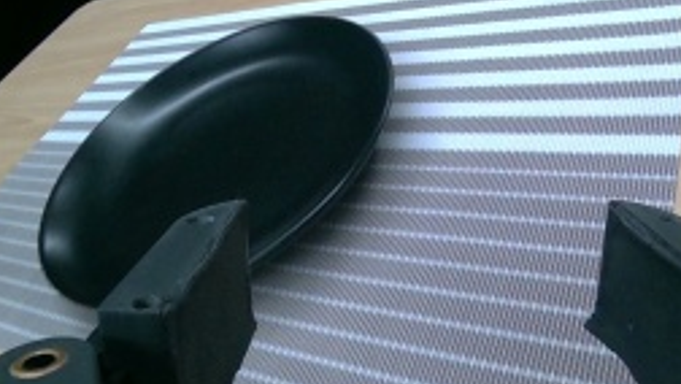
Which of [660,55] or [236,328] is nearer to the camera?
[236,328]

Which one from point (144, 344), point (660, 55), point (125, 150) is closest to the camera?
point (144, 344)

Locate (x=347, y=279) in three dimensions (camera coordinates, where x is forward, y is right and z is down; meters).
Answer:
(0.252, 0.003, 0.038)

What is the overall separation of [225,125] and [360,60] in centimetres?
9.5

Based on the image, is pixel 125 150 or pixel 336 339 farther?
pixel 125 150

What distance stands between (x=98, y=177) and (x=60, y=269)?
0.259 ft

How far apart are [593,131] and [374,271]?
0.370 ft

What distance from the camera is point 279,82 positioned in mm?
365

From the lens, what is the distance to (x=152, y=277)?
77 mm

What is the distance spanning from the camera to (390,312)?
0.232 metres

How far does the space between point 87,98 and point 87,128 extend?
0.048 meters

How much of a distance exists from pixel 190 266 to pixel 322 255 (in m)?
0.190

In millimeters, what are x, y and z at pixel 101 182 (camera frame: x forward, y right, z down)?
(362, -143, -6)

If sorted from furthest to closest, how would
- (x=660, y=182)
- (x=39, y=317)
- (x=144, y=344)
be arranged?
(x=39, y=317)
(x=660, y=182)
(x=144, y=344)

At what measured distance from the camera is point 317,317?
9.68 inches

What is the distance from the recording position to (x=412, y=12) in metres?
0.378

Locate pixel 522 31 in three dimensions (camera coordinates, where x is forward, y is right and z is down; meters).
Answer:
(0.317, 0.100, -0.088)

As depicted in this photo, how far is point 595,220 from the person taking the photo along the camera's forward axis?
220mm

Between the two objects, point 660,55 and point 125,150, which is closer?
point 660,55

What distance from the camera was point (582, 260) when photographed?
21.1cm

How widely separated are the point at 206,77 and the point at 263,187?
12.0 centimetres

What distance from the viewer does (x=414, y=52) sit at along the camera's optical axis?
34.5 centimetres

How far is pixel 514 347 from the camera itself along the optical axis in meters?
0.200
